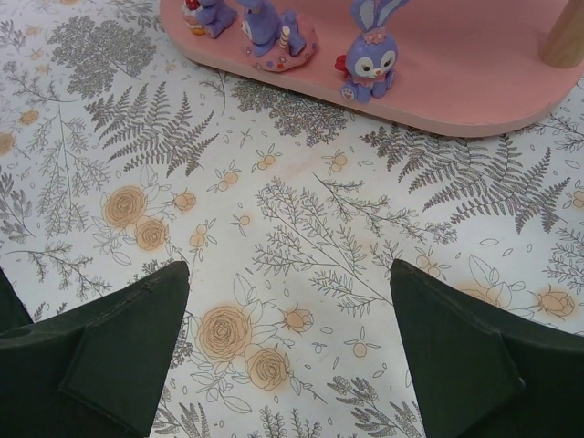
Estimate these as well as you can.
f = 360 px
Prompt: Pixel [424, 334] closer than 2 inches to the lens? (Y/N)
Response: N

Prompt: What's the range from the camera to pixel [45, 39]?
Response: 16.6 inches from the camera.

Prompt: Pixel [478, 422] to pixel [458, 154], how far?
Response: Looks like 9.7 inches.

Prompt: Is it the case that pixel [265, 329] is closer to the camera than pixel [478, 422]? (Y/N)
Response: N

Prompt: What distance separates pixel [310, 412] from the camera?
Response: Looks like 9.2 inches.

Prompt: Is the separation between pixel [458, 154] and the camera under 21 inches? (Y/N)
Response: Y

Prompt: In three-dimensional space, how far apart are pixel [265, 329] and pixel [424, 334]?
Response: Just about 6.5 inches.

Prompt: How far off is pixel [244, 71] from whoever took this picture?
Response: Its depth is about 12.9 inches.

